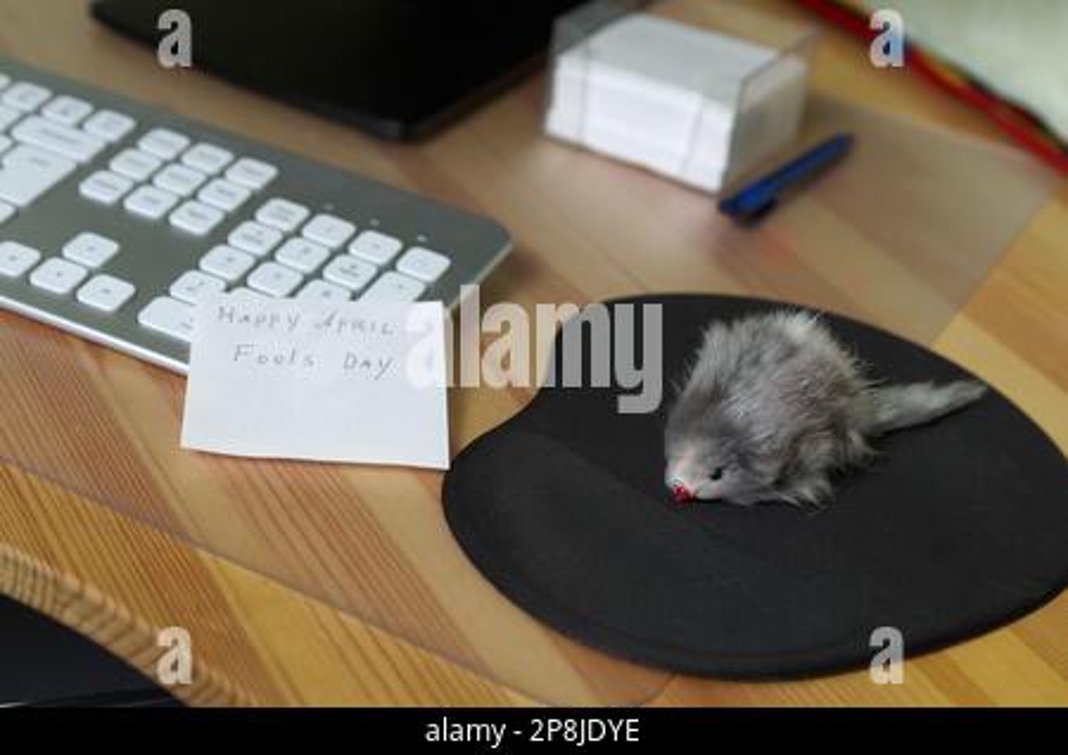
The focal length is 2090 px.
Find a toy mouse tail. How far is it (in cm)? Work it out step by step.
Position in the image: (919, 402)
Edge pixels: (872, 414), (986, 388)
Apparent span = √((986 − 872)² + (414 − 388)²) = 117 px
Actual span ≈ 4.2 cm
Distance from the camera = focal length × actual span ÷ apparent span = 2090 × 4.2 ÷ 117 = 75.0 cm
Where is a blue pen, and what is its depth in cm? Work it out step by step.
Position in the image: (782, 181)
Edge pixels: (727, 214), (850, 136)
Apparent span = √((850 − 727)² + (214 − 136)²) = 146 px
Actual span ≈ 6.3 cm
Distance from the camera = focal length × actual span ÷ apparent span = 2090 × 6.3 ÷ 146 = 90.2 cm
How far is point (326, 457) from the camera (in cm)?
72.7
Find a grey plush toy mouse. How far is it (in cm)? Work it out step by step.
Position in the image: (784, 411)
Edge pixels: (665, 433), (983, 385)
Apparent span = √((983 − 665)² + (433 − 385)²) = 322 px
Actual span ≈ 11.0 cm
Distance from the camera = focal length × actual span ÷ apparent span = 2090 × 11.0 ÷ 322 = 71.4 cm
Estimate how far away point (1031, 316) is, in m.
0.848
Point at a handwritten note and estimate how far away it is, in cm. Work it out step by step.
Position in the image: (319, 381)
Edge pixels: (191, 373), (445, 390)
Apparent span = √((445 − 191)² + (390 − 373)²) = 255 px
Actual span ≈ 9.1 cm
Distance from the camera = focal length × actual span ÷ apparent span = 2090 × 9.1 ÷ 255 = 74.6 cm
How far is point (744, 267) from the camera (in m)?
0.860
